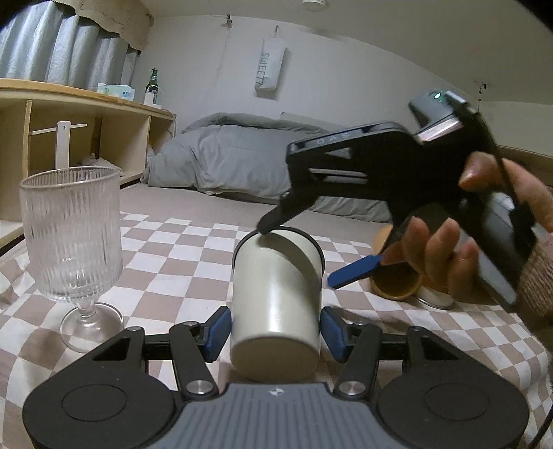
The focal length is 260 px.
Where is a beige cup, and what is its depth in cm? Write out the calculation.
Location: (279, 267)
Edge pixels: (232, 302), (320, 306)
Span in pixels = sqrt((320 - 232)^2 + (306 - 302)^2) = 88 px
True span ≈ 5.0 cm
Distance from the camera = focal length * true span / span in pixels = 260 * 5.0 / 88 = 14.8 cm
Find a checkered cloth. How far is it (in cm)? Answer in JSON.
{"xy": [177, 273], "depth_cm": 27.0}
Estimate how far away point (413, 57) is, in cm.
105.5
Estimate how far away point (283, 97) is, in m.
1.199
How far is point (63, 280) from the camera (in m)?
0.115
